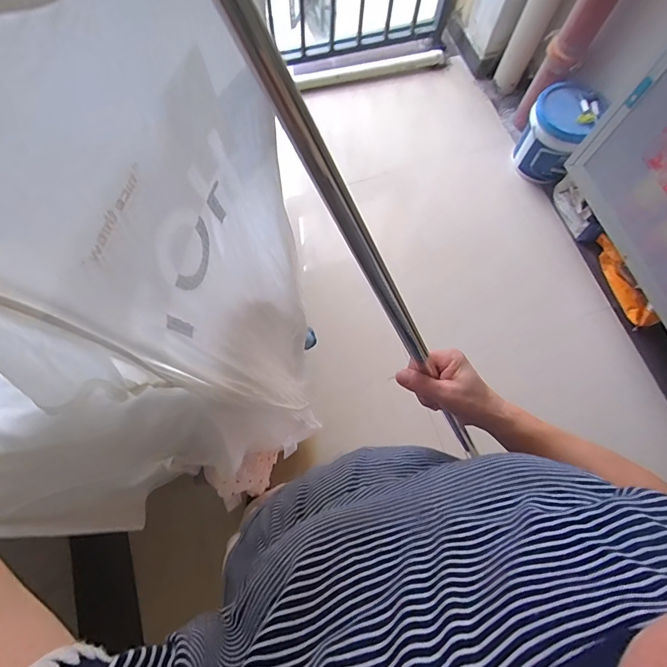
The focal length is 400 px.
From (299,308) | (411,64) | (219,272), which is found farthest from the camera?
(411,64)

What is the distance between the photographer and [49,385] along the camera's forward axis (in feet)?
1.12

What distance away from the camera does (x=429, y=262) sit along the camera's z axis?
6.997 feet

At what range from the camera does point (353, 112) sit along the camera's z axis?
1.80m

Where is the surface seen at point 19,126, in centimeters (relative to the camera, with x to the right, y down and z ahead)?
(-18.8, -12.3, 23.6)

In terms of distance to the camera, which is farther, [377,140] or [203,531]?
[377,140]

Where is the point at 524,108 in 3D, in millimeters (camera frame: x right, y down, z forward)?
(763, -902, 1582)

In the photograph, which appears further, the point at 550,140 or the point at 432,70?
the point at 432,70

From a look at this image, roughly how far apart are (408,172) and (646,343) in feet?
4.04

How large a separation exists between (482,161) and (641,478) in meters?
1.63

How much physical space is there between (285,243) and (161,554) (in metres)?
1.04

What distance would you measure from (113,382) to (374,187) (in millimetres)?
1890

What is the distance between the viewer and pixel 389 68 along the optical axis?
1686 millimetres

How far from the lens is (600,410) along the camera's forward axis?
63.37 inches

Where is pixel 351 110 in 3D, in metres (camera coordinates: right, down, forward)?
(0.081, -1.010, 1.795)

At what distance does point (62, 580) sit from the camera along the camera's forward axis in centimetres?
106.5

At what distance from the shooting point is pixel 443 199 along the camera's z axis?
1.93 meters

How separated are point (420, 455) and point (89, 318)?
0.34m

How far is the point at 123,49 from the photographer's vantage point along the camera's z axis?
28.3 cm

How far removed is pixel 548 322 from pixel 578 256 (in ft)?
1.08

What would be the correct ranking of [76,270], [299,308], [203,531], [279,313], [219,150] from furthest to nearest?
1. [203,531]
2. [299,308]
3. [279,313]
4. [219,150]
5. [76,270]

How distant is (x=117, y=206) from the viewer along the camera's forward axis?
32.1 centimetres
